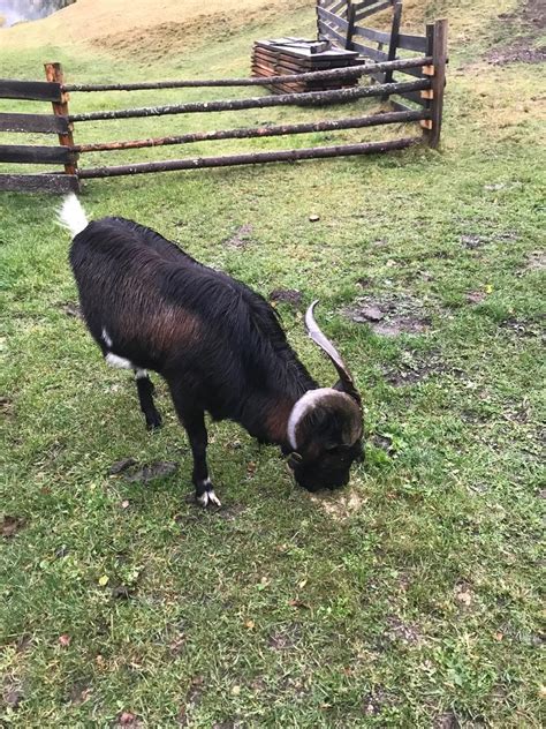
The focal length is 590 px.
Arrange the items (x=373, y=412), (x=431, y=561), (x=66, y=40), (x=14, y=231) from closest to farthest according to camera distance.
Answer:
(x=431, y=561), (x=373, y=412), (x=14, y=231), (x=66, y=40)

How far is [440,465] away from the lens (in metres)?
3.64

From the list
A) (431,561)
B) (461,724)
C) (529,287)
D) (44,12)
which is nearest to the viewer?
(461,724)

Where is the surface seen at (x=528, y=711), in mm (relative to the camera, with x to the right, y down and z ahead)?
(1055, 1432, 2451)

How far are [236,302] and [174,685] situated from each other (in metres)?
1.83

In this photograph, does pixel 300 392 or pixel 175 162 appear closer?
pixel 300 392

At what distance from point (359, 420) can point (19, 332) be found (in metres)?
3.42

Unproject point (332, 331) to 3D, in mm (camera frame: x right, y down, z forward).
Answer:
(485, -268, 4840)

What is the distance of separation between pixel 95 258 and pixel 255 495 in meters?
1.71

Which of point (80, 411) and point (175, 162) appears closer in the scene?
point (80, 411)

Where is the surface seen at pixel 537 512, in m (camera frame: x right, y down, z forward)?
(1.47, 0.82, 3.29)

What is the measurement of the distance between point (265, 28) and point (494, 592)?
2185 cm

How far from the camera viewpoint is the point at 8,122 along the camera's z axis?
24.4 ft

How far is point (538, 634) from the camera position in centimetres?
274

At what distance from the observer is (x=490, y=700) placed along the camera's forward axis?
249 centimetres

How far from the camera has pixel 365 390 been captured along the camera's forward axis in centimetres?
426

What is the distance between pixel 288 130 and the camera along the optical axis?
328 inches

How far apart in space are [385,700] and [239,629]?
28.4 inches

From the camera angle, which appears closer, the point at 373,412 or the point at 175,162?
the point at 373,412

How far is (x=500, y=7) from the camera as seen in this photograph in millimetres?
14781

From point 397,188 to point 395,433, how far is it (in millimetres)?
4591

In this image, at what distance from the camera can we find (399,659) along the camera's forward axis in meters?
2.65

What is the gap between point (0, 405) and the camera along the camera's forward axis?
4285 millimetres
